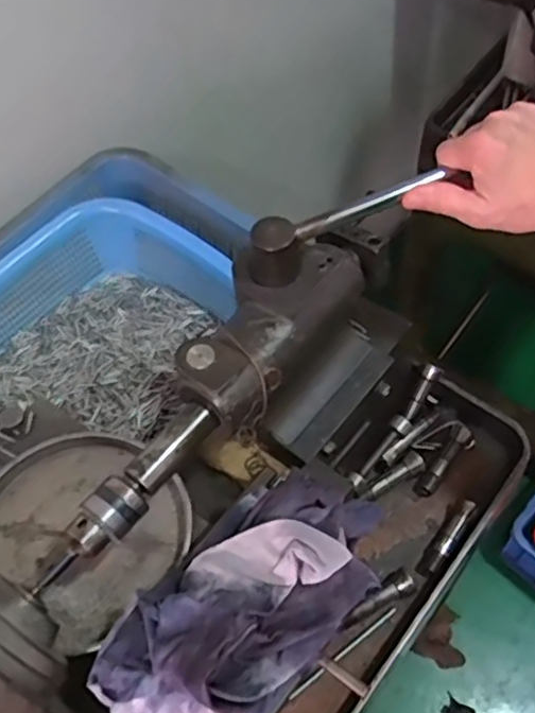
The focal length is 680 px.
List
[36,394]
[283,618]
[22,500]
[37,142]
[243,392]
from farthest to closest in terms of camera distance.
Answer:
[37,142], [36,394], [22,500], [243,392], [283,618]

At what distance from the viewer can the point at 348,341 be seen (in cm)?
57.2

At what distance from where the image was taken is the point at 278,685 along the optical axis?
0.350 m

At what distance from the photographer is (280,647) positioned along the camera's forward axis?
361 millimetres

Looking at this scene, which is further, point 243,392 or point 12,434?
point 12,434

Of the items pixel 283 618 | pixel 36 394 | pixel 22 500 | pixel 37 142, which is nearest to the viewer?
pixel 283 618

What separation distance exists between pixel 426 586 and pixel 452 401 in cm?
19.4

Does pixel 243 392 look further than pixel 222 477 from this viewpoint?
No

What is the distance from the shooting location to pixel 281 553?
379 millimetres

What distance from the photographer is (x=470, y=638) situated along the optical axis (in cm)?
119.2

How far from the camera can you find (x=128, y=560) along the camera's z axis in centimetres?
45.7

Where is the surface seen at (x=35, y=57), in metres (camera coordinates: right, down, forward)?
(-0.234, -0.301, 0.745)

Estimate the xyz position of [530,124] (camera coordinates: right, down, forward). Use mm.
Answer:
(171, -148, 438)

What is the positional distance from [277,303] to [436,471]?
11.00 inches

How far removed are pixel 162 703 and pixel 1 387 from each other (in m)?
0.404

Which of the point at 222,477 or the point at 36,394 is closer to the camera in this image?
the point at 222,477

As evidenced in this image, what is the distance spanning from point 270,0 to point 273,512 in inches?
29.94

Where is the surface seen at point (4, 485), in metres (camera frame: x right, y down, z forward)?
(-0.184, 0.094, 0.491)

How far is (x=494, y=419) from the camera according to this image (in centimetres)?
66.8

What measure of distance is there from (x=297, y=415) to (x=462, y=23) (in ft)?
3.433

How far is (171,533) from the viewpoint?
0.462 meters

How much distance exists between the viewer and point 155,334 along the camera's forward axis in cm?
70.7

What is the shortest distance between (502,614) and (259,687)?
1019 millimetres
